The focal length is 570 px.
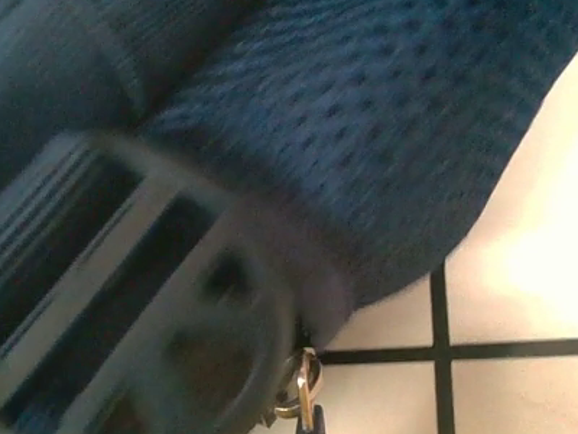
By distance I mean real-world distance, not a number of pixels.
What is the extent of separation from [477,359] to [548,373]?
16 millimetres

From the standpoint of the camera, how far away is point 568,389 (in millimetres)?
119

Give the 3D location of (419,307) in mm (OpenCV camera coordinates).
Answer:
(32, 22, 138)

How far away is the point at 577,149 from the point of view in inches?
5.68

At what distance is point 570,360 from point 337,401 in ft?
0.176

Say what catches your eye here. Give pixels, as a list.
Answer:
- blurred grey buckle (97, 313)

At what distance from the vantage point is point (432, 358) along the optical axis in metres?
0.132

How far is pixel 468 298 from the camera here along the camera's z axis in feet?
0.444

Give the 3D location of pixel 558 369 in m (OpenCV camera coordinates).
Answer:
(0.060, 0.034, 0.121)

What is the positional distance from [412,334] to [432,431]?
0.023 m

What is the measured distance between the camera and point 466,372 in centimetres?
12.8

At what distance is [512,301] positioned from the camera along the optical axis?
13.2 cm

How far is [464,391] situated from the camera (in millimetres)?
126

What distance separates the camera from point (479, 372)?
4.98 inches
